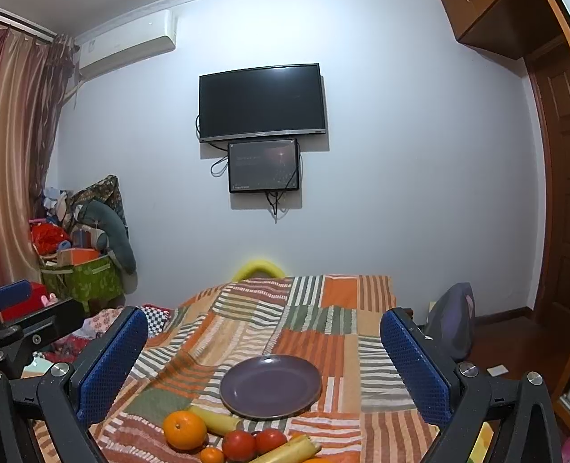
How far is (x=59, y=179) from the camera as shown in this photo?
1649mm

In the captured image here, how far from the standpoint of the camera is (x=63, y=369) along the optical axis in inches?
2.36

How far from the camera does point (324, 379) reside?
0.489m

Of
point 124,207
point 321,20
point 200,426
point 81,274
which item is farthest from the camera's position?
point 124,207

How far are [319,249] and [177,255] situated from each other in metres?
0.877

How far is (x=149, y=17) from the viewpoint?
4.342 ft

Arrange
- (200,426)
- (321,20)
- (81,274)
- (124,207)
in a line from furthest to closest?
1. (124,207)
2. (321,20)
3. (81,274)
4. (200,426)

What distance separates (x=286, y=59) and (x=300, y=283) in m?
1.337

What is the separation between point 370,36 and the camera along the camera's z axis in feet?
4.564

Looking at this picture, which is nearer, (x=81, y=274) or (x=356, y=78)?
(x=81, y=274)

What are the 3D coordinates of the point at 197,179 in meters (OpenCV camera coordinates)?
(-0.524, -0.314, 1.587)

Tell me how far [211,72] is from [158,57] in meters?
0.459

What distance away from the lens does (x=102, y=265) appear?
145.8 cm

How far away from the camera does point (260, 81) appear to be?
1.418m

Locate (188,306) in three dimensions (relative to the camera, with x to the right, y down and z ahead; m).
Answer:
(-0.316, 0.248, 0.854)

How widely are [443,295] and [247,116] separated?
1.631 m

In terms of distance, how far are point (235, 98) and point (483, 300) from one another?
6.862 feet

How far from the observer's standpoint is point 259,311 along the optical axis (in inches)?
30.11

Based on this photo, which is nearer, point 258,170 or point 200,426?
point 200,426

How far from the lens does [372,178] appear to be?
151.2cm

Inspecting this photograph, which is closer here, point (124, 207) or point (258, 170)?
point (258, 170)

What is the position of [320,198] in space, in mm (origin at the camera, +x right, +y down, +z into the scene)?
(200, -184, 1550)

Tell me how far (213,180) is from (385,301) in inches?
46.53
